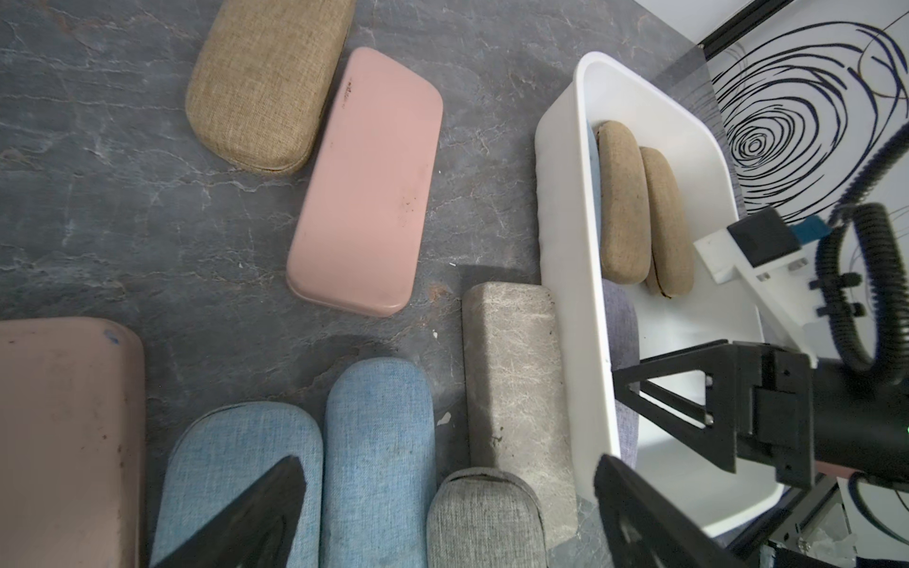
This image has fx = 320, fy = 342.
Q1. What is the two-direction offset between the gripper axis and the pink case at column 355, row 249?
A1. left 5.4 cm, up 2.5 cm

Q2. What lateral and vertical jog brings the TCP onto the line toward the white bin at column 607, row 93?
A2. right 14.8 cm, up 10.5 cm

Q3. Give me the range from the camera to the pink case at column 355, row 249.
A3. roughly 17.8 cm

